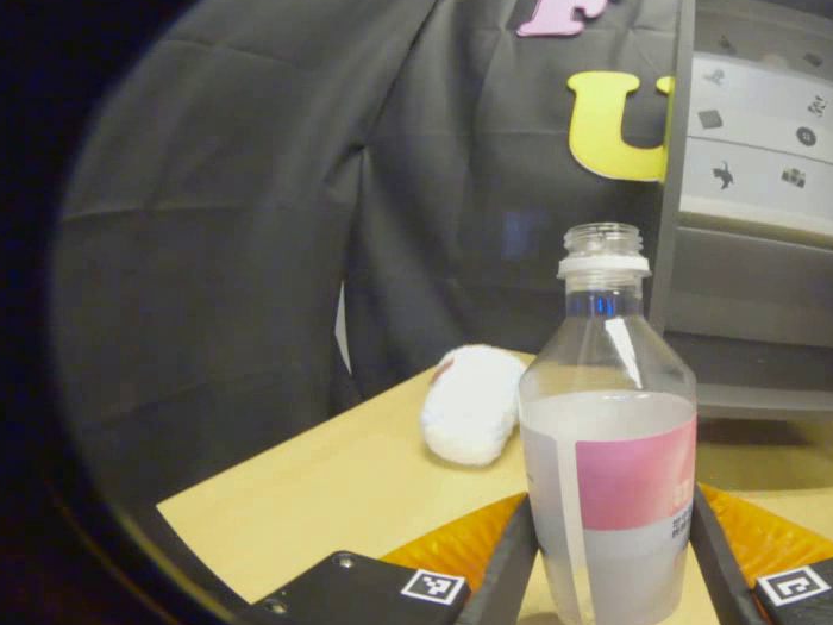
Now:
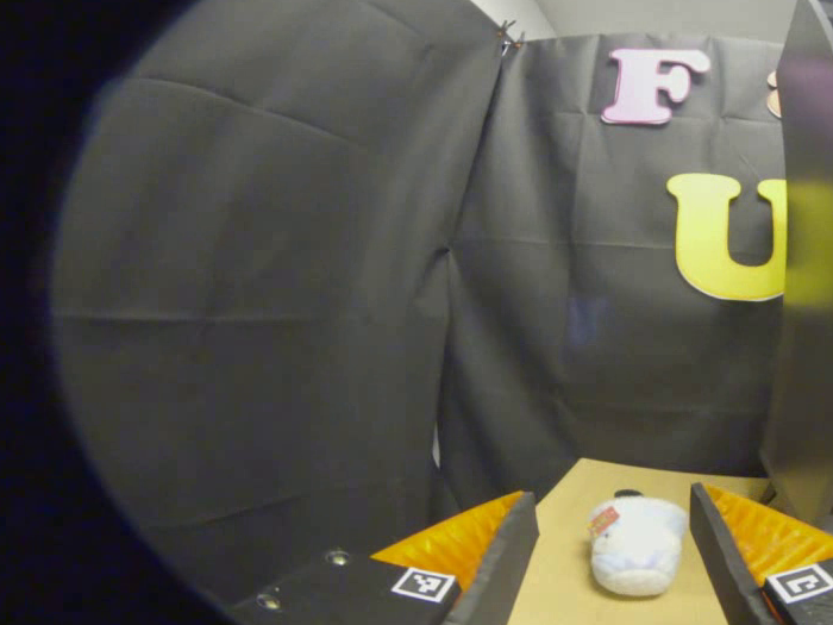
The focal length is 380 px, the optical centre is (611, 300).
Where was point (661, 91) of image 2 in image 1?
[577, 9]
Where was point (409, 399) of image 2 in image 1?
[320, 285]
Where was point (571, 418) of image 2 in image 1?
[465, 299]
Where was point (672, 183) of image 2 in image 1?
[573, 80]
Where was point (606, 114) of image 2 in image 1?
[521, 29]
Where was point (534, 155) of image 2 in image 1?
[452, 63]
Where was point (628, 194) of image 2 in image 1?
[531, 91]
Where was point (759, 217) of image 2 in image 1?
[655, 107]
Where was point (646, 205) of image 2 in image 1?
[547, 99]
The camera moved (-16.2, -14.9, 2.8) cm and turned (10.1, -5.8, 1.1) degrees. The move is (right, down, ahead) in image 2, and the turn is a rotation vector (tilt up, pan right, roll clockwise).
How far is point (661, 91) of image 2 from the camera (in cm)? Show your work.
In image 1: (577, 9)
Lens distortion: too large to triangulate
Depth: about 89.4 cm
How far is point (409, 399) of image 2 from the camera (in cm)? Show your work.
In image 1: (320, 285)
Lens distortion: too large to triangulate
Depth: about 73.8 cm
